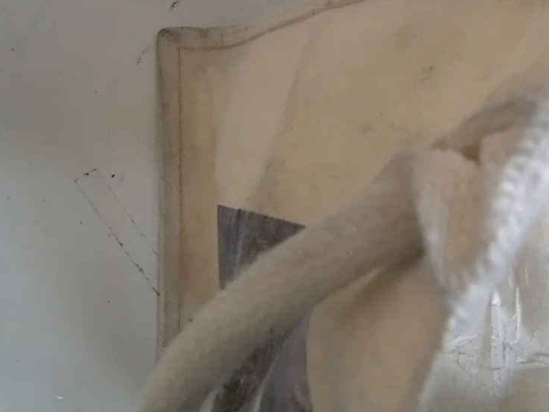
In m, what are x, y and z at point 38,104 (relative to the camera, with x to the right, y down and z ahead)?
(-0.115, -0.049, 0.279)

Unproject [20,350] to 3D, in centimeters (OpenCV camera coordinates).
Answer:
(-11.4, 6.2, 26.5)

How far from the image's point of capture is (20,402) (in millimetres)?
264

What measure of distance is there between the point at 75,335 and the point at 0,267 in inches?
1.80

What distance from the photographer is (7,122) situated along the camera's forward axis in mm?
272

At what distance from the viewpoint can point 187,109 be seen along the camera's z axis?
31.0 centimetres

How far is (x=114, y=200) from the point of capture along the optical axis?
29.1 centimetres

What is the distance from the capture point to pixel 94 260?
11.17 inches

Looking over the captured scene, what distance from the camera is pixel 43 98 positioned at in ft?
0.921

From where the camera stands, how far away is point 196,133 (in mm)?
309

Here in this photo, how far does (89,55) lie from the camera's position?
0.963 feet

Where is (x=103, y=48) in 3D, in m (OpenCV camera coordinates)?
(-0.091, -0.083, 0.297)

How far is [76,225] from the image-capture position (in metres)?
0.281
